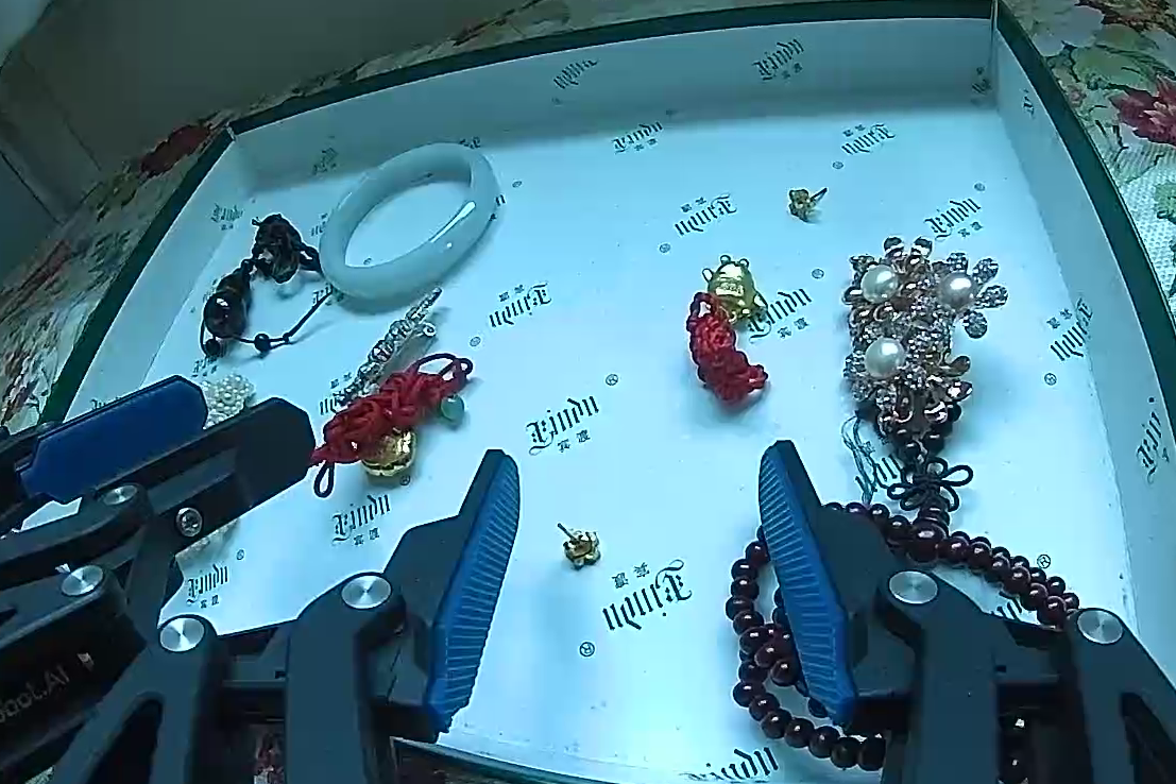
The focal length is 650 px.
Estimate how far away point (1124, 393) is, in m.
0.11
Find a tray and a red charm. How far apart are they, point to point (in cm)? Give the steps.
Tray: at (646, 150), depth ≈ 21.6 cm
Red charm: at (729, 376), depth ≈ 14.4 cm
Gap across the image ≈ 7.0 cm
Depth gap = 21.6 − 14.4 = 7.2 cm
Distance = √(gap across the image² + depth gap²) = √(7.0² + 7.2²) = 10.0 cm
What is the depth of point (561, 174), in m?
0.22
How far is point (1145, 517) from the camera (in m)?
0.10
